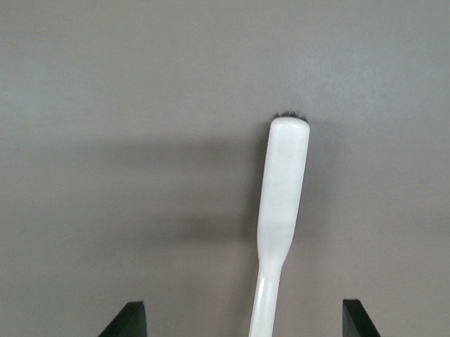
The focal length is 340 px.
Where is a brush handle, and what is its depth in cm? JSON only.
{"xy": [261, 327], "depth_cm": 33.2}
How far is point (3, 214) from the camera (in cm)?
39.7
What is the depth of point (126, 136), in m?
0.374
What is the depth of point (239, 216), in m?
0.387
